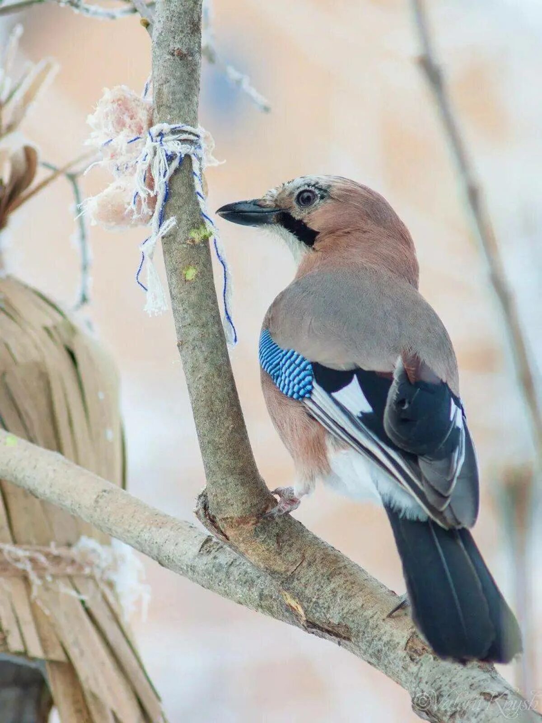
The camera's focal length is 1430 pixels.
[INFO] width (the bird at (376, 400)): 9 cm
[INFO] the bird at (376, 400) distance to camera: 68 cm
